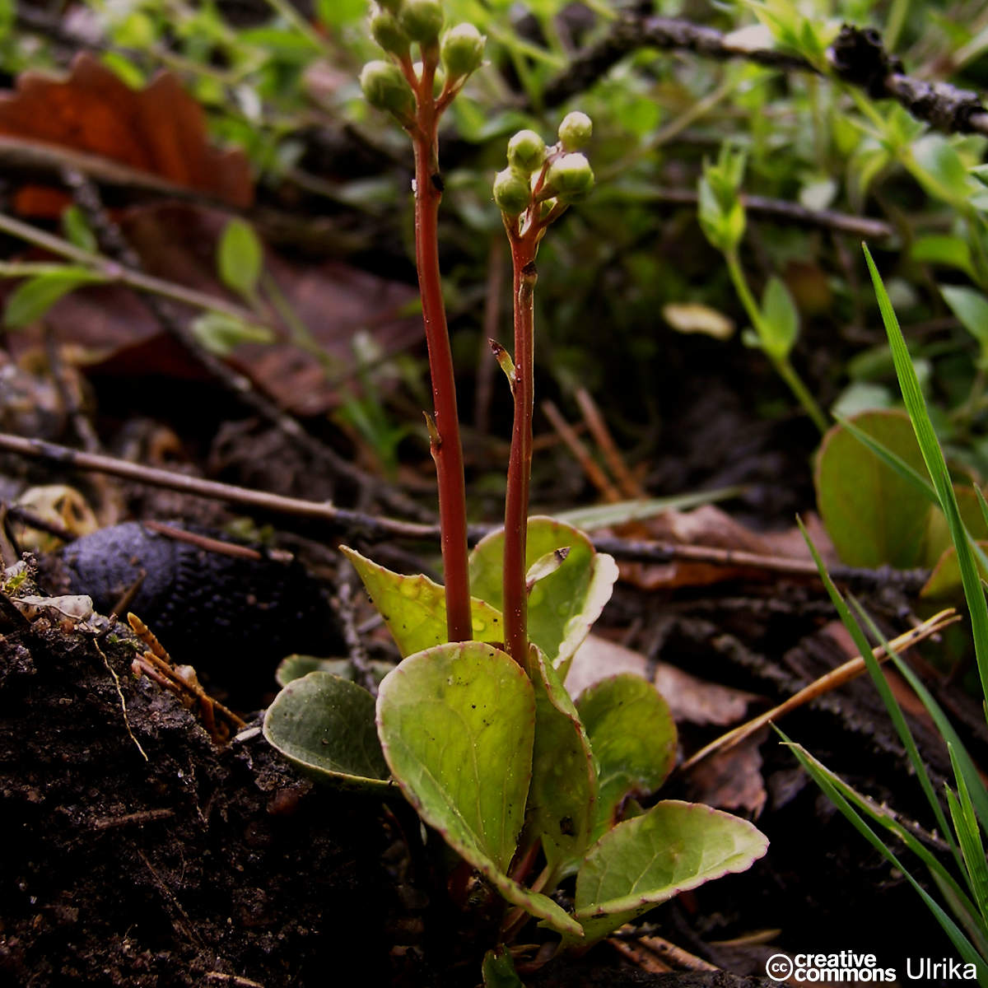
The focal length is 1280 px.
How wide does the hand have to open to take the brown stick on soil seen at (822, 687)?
0.2 centimeters
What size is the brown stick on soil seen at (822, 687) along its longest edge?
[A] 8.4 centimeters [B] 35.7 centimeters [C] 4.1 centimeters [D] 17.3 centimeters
C
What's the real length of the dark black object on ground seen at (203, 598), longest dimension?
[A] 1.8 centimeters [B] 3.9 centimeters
B
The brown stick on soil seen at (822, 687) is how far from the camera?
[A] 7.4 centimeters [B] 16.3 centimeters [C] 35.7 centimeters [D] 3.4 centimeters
B
